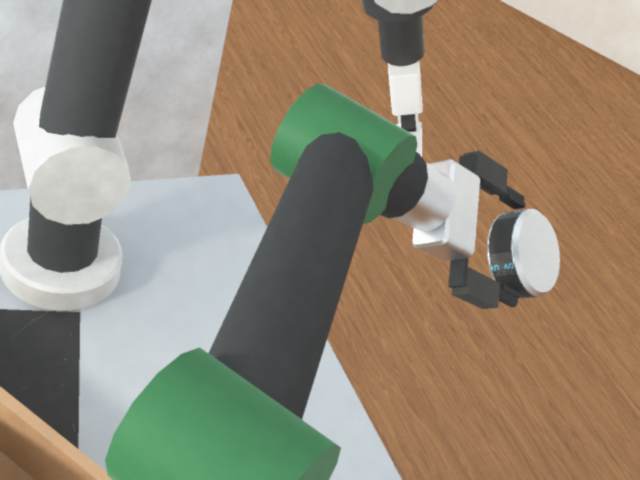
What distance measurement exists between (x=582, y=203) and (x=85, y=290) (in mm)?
2329

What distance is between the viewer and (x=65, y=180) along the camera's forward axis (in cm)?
98.0

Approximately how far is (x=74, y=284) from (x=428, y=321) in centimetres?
157.3

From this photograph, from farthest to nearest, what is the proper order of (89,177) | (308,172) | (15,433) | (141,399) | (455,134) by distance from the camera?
1. (455,134)
2. (89,177)
3. (15,433)
4. (308,172)
5. (141,399)

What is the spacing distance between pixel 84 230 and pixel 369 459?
39.0cm

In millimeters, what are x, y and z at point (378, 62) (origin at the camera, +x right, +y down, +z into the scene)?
(208, -633, 3504)

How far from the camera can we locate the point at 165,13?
131.7 cm

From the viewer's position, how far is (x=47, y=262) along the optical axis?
42.39 inches

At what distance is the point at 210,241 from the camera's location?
1.24 meters

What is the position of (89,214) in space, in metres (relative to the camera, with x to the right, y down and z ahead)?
(-0.239, -0.026, 1.020)

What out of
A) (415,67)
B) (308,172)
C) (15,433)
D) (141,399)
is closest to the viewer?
(141,399)

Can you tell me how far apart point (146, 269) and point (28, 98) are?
0.25 metres

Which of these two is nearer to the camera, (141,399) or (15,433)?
(141,399)

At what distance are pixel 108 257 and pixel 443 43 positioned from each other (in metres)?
2.81

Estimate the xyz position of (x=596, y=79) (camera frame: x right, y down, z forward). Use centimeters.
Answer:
(107.1, -62.2, 380.7)

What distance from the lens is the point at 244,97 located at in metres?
3.13

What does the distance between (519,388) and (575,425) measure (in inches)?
6.24

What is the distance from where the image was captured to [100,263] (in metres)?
1.11

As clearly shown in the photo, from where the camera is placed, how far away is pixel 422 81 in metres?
3.48

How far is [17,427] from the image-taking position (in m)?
0.90

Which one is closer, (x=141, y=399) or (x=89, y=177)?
(x=141, y=399)

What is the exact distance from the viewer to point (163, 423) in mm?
457

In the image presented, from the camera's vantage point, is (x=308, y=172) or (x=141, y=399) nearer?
(x=141, y=399)
